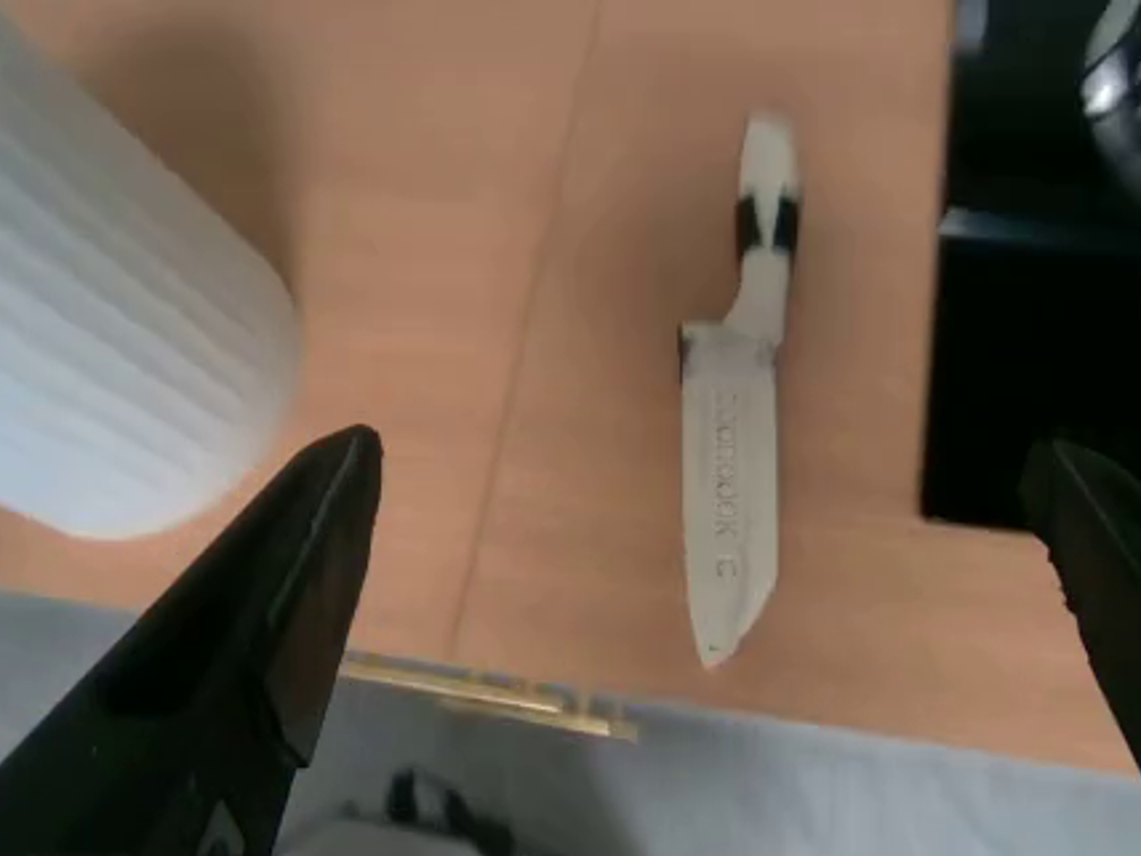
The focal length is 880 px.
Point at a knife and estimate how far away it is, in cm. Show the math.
Pixel: (729, 348)
Edges: (682, 388), (773, 394)
Apparent span = sqrt((773 - 682)**2 + (394 - 388)**2) = 91 px
True span ~ 4.2 cm
Depth = focal length * true span / apparent span = 880 * 4.2 / 91 = 40.6 cm
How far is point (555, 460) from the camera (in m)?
0.41
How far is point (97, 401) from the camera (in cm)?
33.0
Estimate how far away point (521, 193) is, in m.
0.47
